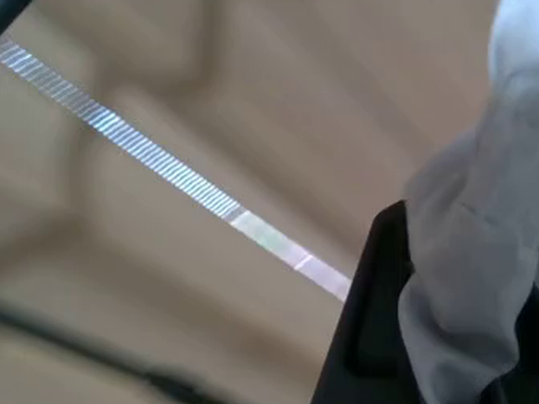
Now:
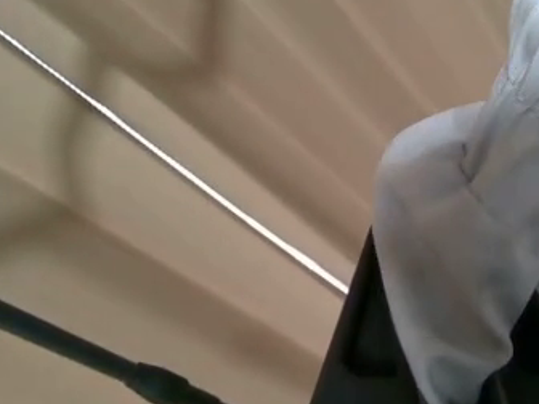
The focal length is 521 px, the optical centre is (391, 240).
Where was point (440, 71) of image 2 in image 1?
[430, 74]
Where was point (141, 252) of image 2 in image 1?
[146, 259]
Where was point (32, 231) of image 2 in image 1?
[41, 242]
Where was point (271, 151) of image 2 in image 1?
[271, 156]
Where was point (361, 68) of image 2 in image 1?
[356, 73]
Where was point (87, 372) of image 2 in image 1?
[95, 380]
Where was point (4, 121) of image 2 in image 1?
[13, 134]
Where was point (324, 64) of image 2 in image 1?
[321, 70]
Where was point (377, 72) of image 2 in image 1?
[371, 77]
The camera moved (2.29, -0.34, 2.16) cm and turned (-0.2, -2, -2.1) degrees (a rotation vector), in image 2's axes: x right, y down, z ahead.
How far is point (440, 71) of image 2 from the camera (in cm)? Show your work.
In image 1: (430, 74)
Lens distortion: small
Corrected for the turn = (430, 74) rotated by (0.2, 2, 2.1) degrees = (455, 73)
Disparity in x = 455 - 440 = 15 px
Pixels from centre = 455 - 391 = 64 px
Depth = (focal length * move right - pixels from centre * move ahead) / disparity = (521 * 2.29 - 64 * 2.16) / 15 = (1193.09 - 138.24) / 15 = 1054.85 / 15 = 70.3 cm
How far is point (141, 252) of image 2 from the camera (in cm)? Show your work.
In image 1: (146, 259)
Lens distortion: small
Corrected for the turn = (146, 259) rotated by (0.2, 2, 2.1) degrees = (167, 248)
Disparity in x = 167 - 141 = 26 px
Pixels from centre = 167 - 391 = -224 px
Depth = (focal length * move right - pixels from centre * move ahead) / disparity = (521 * 2.29 - (-224) * 2.16) / 26 = (1193.09 - (-483.84)) / 26 = 1676.93 / 26 = 64.5 cm
